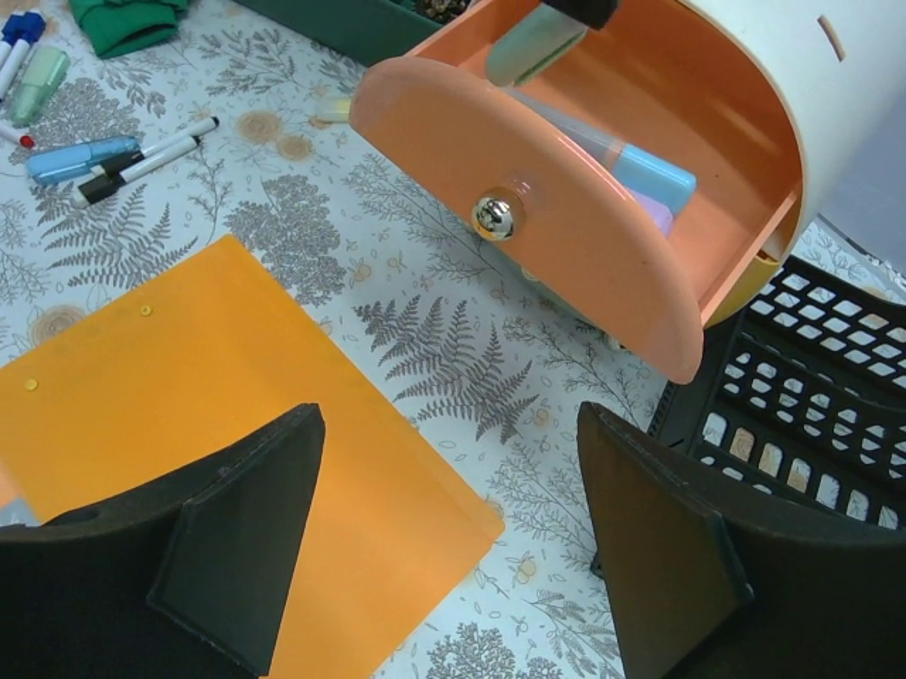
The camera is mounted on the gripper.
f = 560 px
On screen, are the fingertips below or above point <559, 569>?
Above.
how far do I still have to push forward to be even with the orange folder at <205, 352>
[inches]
Approximately 6.8 inches.
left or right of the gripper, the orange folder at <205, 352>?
Left.
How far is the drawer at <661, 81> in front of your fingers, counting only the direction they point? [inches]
Approximately 9.2 inches.
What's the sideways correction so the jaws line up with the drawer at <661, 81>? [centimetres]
Right: 11.8 centimetres.
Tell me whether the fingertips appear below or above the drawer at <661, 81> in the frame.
Below.
